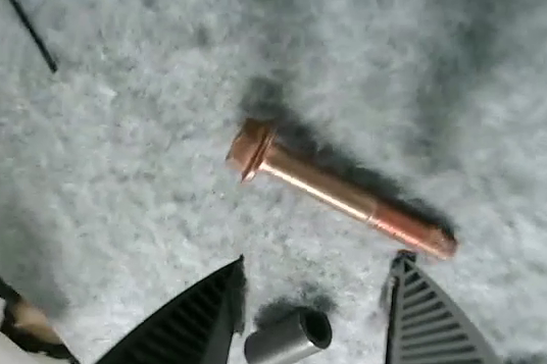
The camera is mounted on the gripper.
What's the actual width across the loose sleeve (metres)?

0.018

